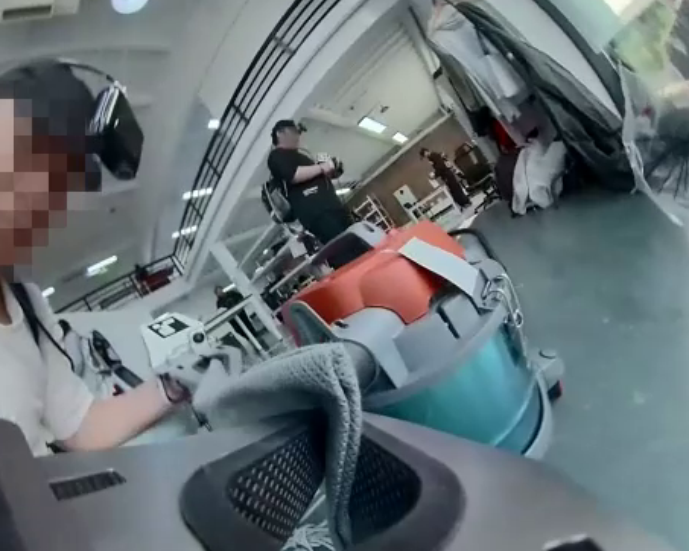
Estimate how far from the lens the spot at (x=215, y=107) is. Give it in metres.
Answer:
Somewhere near 3.42 meters.
For the spot at (x=463, y=151) and the spot at (x=298, y=87), how much farther from the camera is the first? Give it in metres.
Answer:
It's 1.34 meters deeper.
Camera distance of the spot at (x=256, y=140)? Give it in metres.
Answer:
Its depth is about 3.07 meters.
Say the depth of the spot at (x=218, y=224). Give it in metres.
Answer:
That's 4.21 meters.
